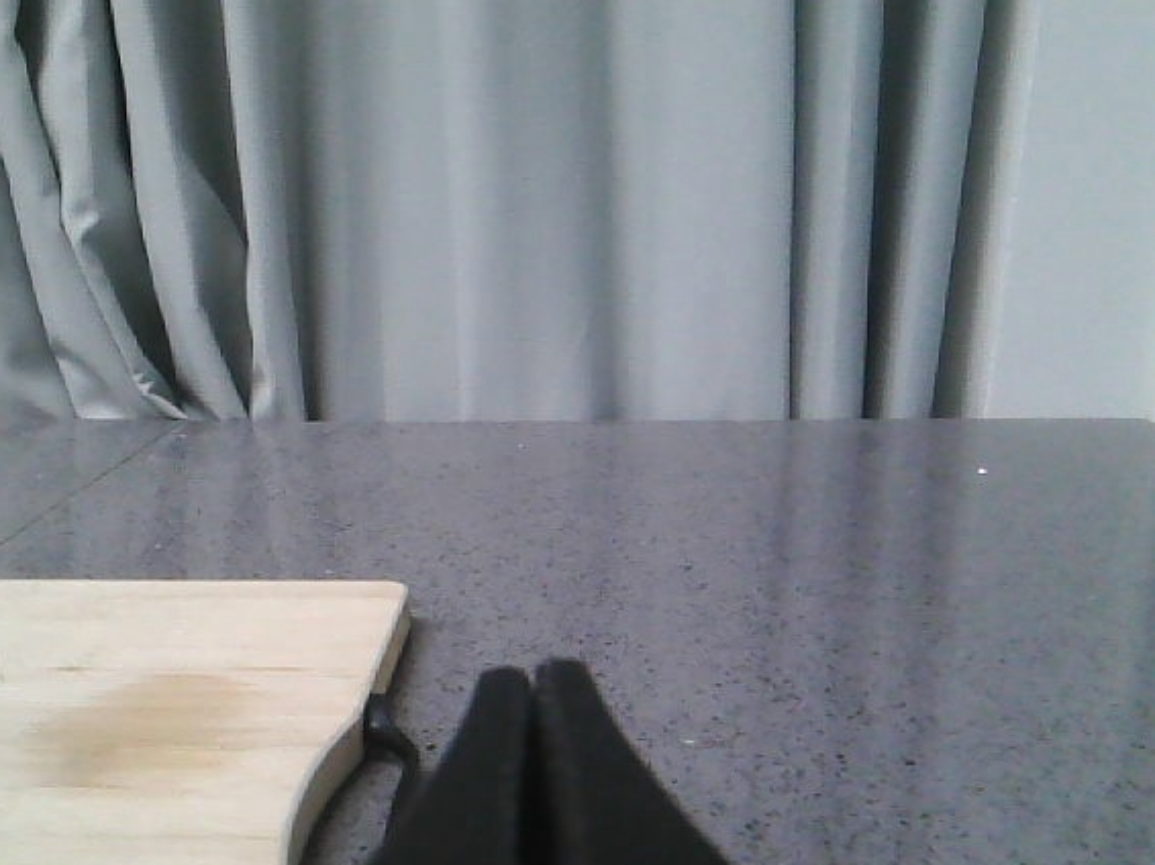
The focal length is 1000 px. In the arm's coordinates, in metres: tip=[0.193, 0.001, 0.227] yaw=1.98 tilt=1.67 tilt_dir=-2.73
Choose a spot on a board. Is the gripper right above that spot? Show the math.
Board: pixel (137, 747)
Going straight down, the gripper lands: below the picture
Error right in the picture ≈ -0.118 m
Error up in the picture ≈ 0.153 m
Picture right, in the arm's axes = (cos(yaw), sin(yaw)) = (cos(1.98), sin(1.98)) = (-0.398, 0.917)
Picture up, in the arm's axes = (-sin(yaw), cos(yaw)) = (-0.917, -0.398)
Move = error right × picture right + error up × picture up = -0.118 × (-0.398, 0.917) + 0.153 × (-0.917, -0.398) = (-0.093, -0.169) m
Target = tip + move = (0.193, 0.001) + (-0.093, -0.169) = (0.100, -0.168) m
Length of the move = √((-0.093)² + (-0.169)²) = 0.193 m
Lined up (within 0.02 m)? 0.193 ≥ 0.02, so no
